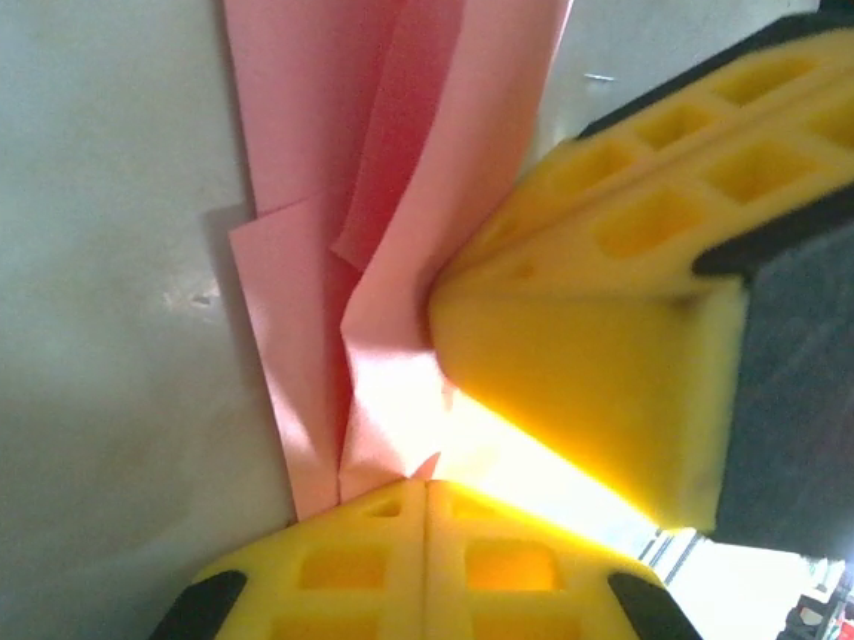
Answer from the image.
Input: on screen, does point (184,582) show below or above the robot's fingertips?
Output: Below
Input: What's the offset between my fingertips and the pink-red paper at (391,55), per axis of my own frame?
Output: Left 0.4 centimeters; up 6.8 centimeters; forward 0.2 centimeters
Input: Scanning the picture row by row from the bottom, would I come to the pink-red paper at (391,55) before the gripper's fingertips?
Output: No
